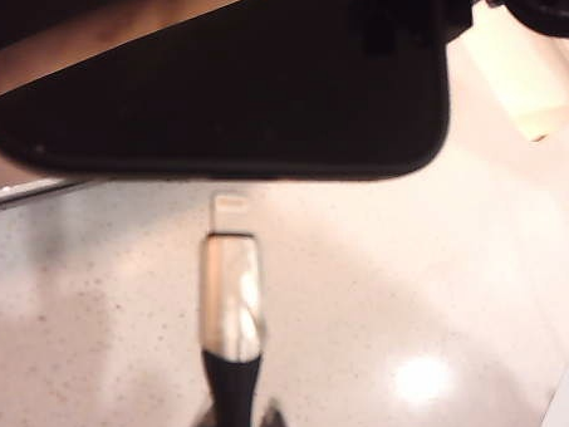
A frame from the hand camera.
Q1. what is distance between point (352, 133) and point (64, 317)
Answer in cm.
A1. Somewhere around 11.9 centimeters.

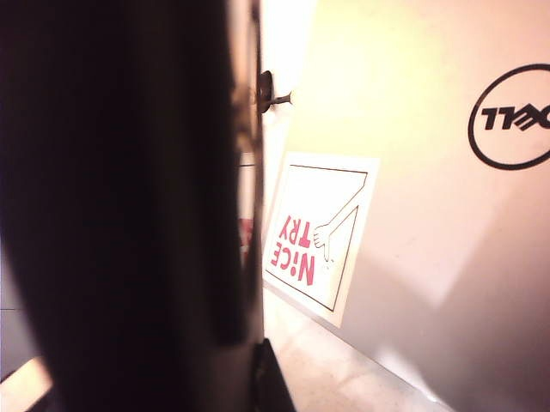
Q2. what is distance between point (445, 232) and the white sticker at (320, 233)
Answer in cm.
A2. Somewhere around 8.2 centimeters.

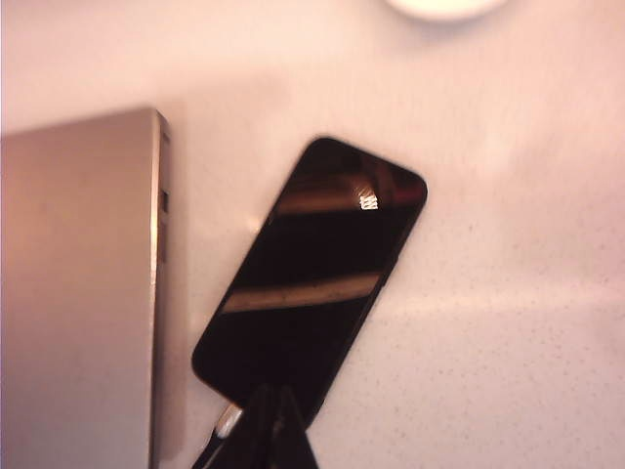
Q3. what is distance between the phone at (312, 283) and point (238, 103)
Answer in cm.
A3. Somewhere around 13.7 centimeters.

